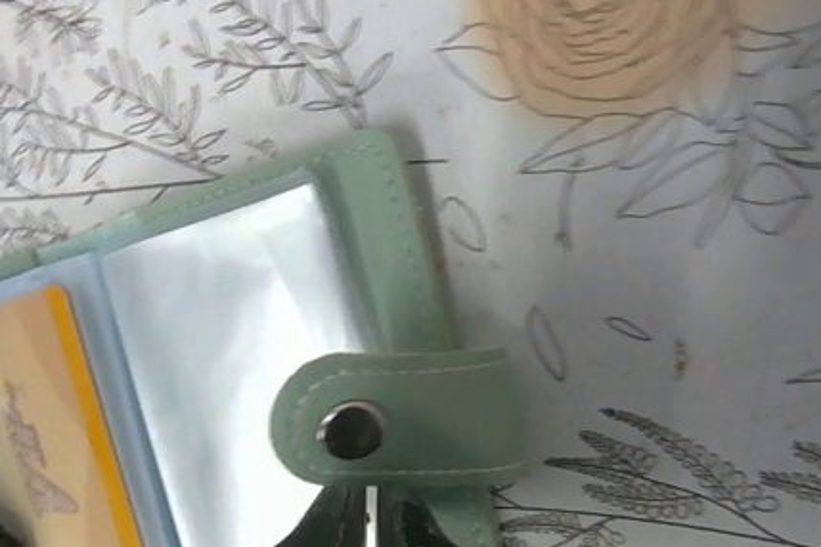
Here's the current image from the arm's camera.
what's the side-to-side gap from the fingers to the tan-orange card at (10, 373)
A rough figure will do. 8 cm to the left.
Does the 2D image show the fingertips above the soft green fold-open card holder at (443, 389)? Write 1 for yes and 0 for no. 0.
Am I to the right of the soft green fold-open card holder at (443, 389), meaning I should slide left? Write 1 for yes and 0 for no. 0
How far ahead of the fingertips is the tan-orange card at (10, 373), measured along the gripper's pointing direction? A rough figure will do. Around 4 cm.
